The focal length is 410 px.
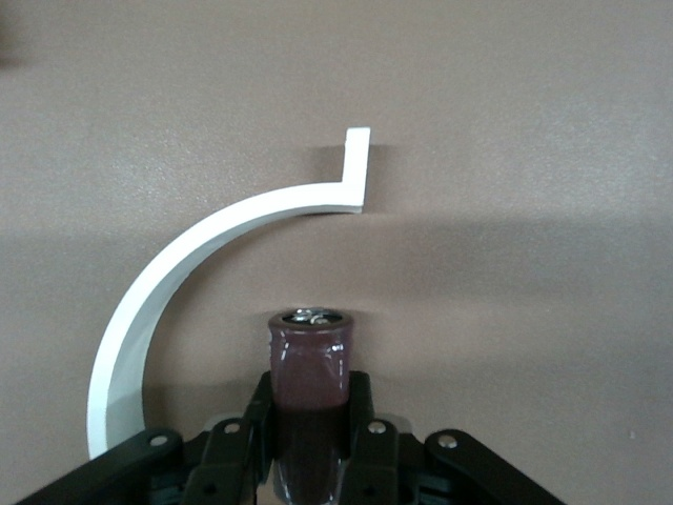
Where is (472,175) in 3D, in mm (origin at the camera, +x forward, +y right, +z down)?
(151, 49, -30)

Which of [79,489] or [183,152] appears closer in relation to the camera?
[79,489]

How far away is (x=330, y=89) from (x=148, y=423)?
0.480 ft

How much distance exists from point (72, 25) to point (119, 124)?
0.039m

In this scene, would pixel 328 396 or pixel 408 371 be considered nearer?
pixel 328 396

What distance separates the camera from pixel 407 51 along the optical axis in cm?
14.8

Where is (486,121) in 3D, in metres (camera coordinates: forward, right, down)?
(0.150, 0.054, -0.050)

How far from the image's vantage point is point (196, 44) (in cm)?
14.8

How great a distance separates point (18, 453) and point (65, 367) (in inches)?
1.61

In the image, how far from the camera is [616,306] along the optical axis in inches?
6.11

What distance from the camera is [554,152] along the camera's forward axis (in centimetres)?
15.0

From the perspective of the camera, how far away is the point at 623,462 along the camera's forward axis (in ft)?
0.527

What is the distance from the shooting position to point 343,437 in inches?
5.38

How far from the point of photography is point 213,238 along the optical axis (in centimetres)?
13.0

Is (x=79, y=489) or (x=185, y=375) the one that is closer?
(x=79, y=489)

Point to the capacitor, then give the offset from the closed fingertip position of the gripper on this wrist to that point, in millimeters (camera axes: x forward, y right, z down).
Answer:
(310, 379), offset (-34, 1, -23)

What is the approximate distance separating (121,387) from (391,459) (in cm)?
9.8

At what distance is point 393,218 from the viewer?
0.501 ft
